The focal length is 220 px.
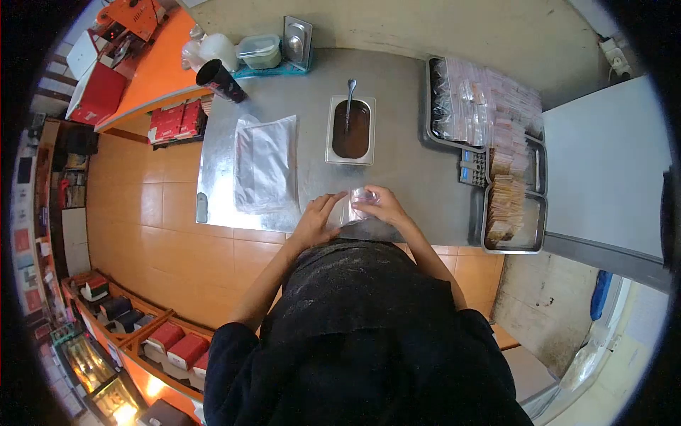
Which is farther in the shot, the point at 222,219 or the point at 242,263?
the point at 242,263

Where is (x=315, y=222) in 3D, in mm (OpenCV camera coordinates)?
(-64, 4, 480)

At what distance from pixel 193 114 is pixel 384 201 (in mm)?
1402

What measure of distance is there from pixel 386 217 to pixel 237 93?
0.558 meters

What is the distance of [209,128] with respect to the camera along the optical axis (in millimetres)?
563

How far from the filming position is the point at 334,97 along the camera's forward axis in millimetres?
479

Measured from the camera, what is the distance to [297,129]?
22.43 inches

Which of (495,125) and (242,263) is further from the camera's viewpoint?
(242,263)

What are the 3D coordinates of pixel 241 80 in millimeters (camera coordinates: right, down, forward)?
(-335, -452, 541)

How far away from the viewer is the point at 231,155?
566mm

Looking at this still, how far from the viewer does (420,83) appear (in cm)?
55.9

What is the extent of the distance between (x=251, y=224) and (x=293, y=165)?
20.8 centimetres

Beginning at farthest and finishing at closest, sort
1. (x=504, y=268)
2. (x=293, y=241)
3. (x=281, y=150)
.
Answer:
(x=504, y=268) → (x=281, y=150) → (x=293, y=241)

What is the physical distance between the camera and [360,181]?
60.1 centimetres

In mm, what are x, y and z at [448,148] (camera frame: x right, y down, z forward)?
(317, -221, 590)

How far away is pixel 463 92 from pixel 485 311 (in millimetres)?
1738

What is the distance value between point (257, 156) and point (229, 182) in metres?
0.117

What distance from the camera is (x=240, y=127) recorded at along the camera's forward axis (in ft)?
1.823

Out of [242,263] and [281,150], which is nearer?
[281,150]

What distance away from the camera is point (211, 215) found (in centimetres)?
59.5

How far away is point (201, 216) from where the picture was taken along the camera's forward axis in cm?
59.6

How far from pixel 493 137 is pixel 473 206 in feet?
0.753

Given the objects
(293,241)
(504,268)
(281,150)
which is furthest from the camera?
(504,268)
